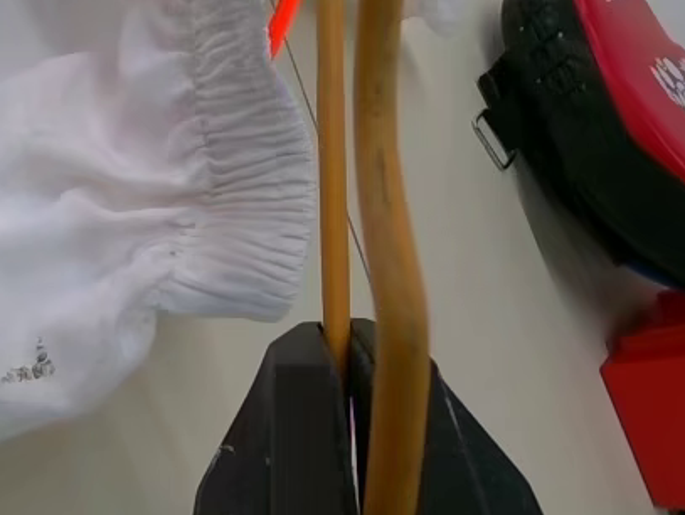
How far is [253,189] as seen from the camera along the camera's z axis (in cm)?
10.3

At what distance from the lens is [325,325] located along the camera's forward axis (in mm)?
85

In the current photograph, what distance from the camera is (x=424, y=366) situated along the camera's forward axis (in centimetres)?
6.1

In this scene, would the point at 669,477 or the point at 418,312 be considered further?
the point at 669,477

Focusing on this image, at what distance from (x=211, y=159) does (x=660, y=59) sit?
389 mm

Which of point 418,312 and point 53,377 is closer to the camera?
point 418,312

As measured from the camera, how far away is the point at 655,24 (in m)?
0.45

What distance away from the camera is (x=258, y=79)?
0.10 m

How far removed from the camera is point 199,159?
10.5 centimetres

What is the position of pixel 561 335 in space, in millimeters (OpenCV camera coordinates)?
(130, 47, 411)

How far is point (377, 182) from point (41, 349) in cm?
7.4

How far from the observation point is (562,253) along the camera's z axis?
440 mm

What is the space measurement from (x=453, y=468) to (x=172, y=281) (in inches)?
2.28

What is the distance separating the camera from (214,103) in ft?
0.34

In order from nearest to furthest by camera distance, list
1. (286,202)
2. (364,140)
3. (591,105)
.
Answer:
(364,140), (286,202), (591,105)

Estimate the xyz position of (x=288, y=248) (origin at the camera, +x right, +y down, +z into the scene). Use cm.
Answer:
(-0.8, -0.1, 10.1)

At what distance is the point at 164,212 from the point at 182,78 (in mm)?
22

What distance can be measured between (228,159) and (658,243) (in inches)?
12.80

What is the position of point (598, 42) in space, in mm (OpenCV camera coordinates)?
(135, -114, 373)

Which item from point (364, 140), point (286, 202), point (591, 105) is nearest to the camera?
point (364, 140)

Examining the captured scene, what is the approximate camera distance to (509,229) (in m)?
0.39

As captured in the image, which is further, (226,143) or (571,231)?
(571,231)
